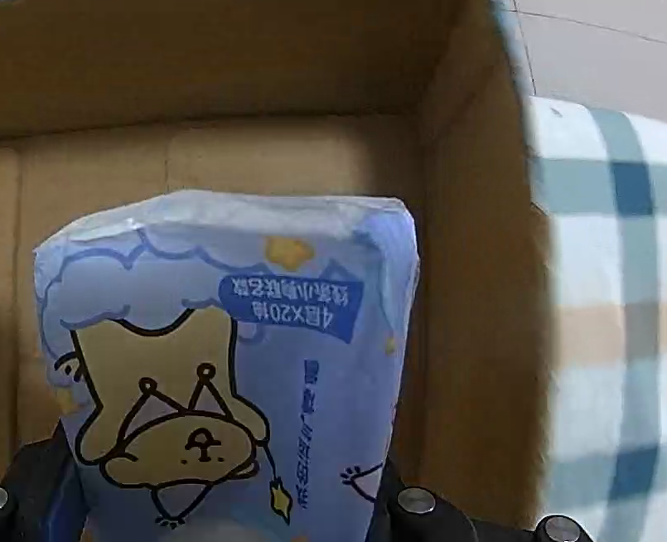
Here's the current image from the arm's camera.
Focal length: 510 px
<question>What distance separates pixel (98,50) from pixel (603,357)? (Unit: cm) Just the number.</question>
<answer>25.0</answer>
<question>Is pixel (98,50) nearer the camera than pixel (186,462), or is it the reverse?</question>
<answer>pixel (186,462)</answer>
<question>distance pixel (209,23) and pixel (11,225)
(Unit: cm) Just the number.</question>
<answer>14.1</answer>
